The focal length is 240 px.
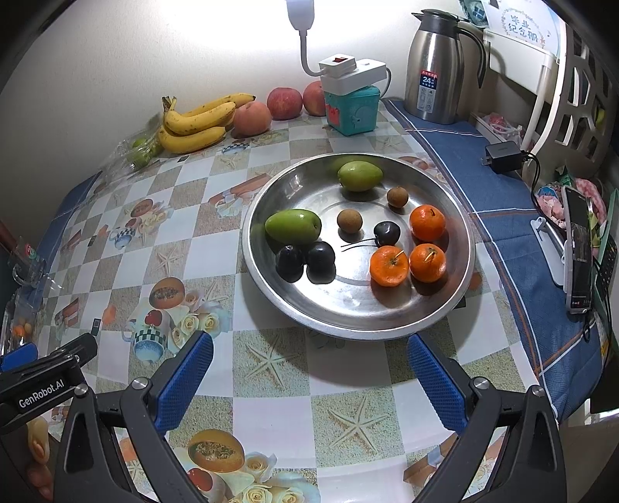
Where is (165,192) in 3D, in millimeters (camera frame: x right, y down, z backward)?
(-242, -124, -335)

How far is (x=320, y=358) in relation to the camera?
0.617 ft

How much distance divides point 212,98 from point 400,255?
21.24 inches

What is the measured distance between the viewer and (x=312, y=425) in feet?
0.514

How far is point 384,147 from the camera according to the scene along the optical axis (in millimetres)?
337

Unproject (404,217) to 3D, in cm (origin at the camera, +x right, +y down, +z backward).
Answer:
(11.3, -5.7, -25.8)

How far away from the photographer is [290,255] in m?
0.220

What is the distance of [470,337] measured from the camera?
0.583 ft

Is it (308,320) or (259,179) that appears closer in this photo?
(308,320)

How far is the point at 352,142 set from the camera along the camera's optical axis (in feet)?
1.151

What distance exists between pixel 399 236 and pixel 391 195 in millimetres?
59

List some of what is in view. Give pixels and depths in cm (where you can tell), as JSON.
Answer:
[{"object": "phone", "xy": [578, 252]}, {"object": "steel flask", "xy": [437, 66]}, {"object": "round steel plate", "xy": [348, 313], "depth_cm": 20.5}, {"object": "power strip", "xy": [352, 78], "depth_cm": 26.6}]

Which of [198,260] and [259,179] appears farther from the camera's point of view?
[259,179]

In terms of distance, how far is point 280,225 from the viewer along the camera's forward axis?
229mm

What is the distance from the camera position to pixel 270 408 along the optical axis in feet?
0.550

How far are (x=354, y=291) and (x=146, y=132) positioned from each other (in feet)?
2.106

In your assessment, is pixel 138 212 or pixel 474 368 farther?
pixel 138 212

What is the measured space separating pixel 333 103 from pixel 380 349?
36.8 centimetres
